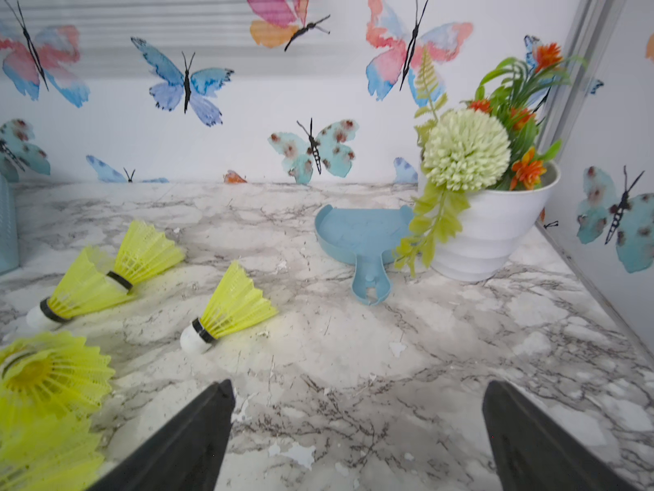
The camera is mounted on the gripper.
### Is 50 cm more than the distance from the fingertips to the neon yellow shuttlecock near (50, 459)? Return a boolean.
True

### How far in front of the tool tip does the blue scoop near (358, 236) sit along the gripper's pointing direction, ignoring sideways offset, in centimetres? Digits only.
27.3

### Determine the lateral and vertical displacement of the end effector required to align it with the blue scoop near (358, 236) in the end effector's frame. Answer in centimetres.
0.8 right; 6.9 down

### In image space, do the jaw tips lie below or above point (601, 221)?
Below

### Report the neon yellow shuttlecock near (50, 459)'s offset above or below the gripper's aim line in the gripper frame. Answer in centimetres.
10.7 down

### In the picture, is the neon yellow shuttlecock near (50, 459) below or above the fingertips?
Below

